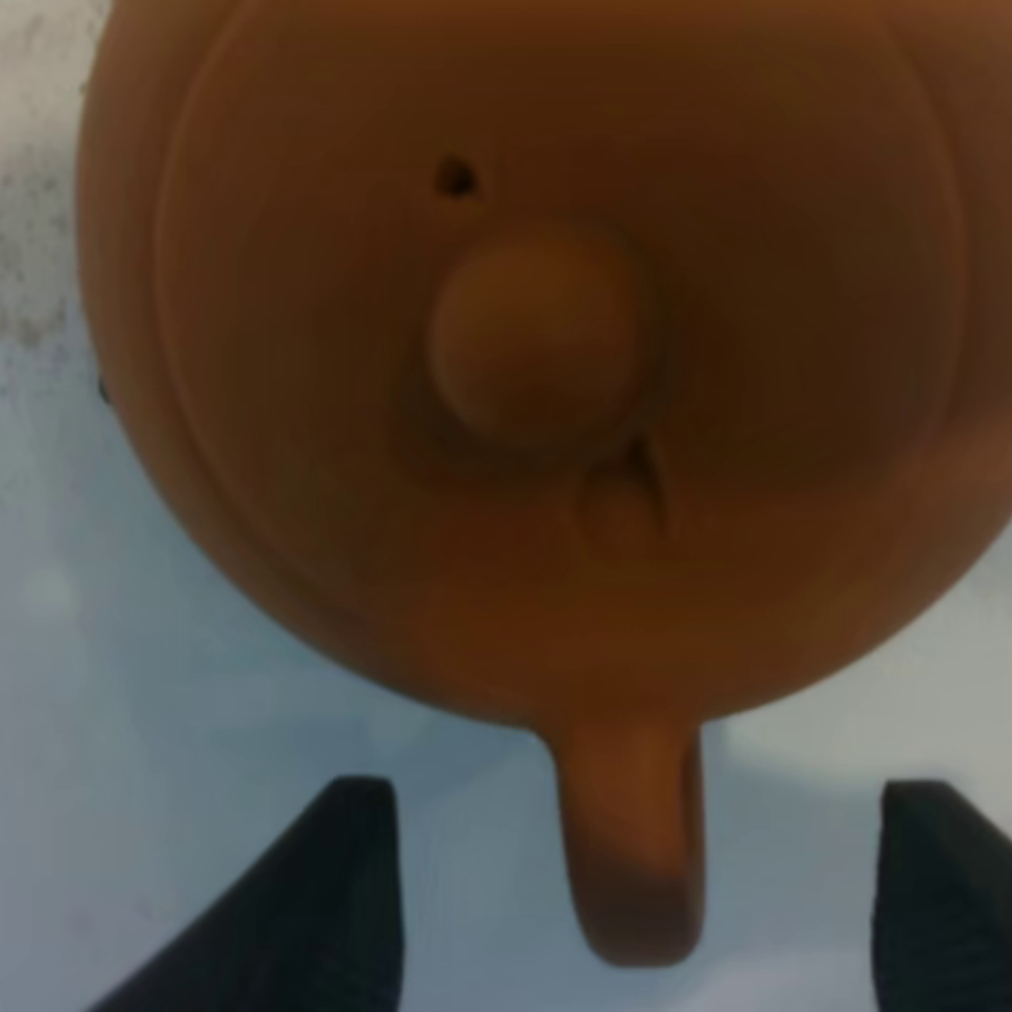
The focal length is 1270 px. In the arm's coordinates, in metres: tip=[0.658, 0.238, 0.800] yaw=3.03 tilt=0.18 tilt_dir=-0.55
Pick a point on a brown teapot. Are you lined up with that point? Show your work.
Brown teapot: at (561, 319)
Where the gripper would land: (649, 825)
Gap right in the picture ≈ -0.004 m
Gap up in the picture ≈ 0.053 m
Picture right, in the arm's axes = (cos(yaw), sin(yaw)) = (cos(3.03), sin(3.03)) = (-0.994, 0.111)
Picture up, in the arm's axes = (-sin(yaw), cos(yaw)) = (-0.111, -0.994)
Move = gap right · picture right + gap up · picture up = -0.004 · (-0.994, 0.111) + 0.053 · (-0.111, -0.994) = (-0.002, -0.053) m
Target = tip + move = (0.658, 0.238) + (-0.002, -0.053) = (0.656, 0.185) m
Length of the move = √((-0.002)² + (-0.053)²) = 0.053 m
Lined up (within 0.02 m)? 0.053 ≥ 0.02, so no
